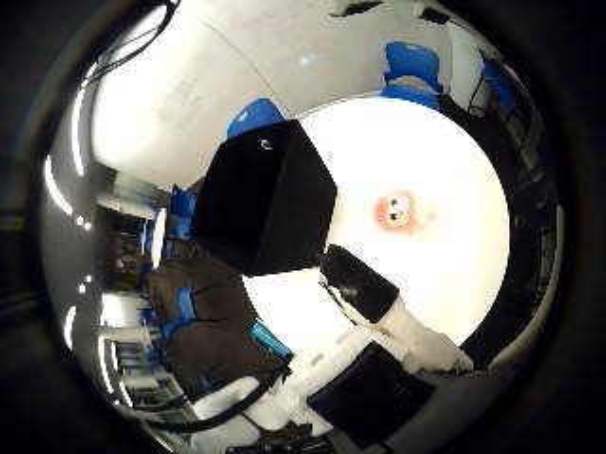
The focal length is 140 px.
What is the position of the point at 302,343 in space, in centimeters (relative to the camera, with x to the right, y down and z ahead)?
(0.4, 40.5, 38.7)

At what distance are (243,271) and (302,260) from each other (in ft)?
0.484

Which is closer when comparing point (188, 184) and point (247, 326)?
point (247, 326)

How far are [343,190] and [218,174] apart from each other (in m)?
0.389

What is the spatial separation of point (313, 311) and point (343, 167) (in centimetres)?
49.0

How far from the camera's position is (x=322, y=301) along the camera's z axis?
0.399 meters

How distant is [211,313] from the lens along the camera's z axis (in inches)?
69.43

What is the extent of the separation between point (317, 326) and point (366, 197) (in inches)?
16.96

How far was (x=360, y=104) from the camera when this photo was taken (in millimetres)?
486

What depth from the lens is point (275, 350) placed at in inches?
18.77

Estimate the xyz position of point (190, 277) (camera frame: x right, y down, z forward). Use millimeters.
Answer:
(-2166, 1063, 2241)

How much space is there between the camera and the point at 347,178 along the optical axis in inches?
17.79

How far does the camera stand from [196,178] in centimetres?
306.7

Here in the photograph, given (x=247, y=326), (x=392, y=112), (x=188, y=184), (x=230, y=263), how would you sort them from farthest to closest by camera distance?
(x=188, y=184), (x=247, y=326), (x=392, y=112), (x=230, y=263)

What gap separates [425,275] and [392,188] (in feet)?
0.869

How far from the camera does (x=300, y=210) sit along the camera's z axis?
26.7 cm

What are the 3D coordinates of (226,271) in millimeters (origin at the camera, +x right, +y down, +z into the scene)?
(-1039, 677, 1791)

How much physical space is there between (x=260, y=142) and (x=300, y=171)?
0.557 feet

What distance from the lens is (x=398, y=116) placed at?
396 mm

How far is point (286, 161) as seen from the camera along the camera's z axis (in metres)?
0.206

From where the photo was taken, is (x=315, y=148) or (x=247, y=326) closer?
(x=315, y=148)

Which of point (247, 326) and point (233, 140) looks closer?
point (233, 140)

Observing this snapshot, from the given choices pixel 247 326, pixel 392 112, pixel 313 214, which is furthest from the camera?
pixel 247 326
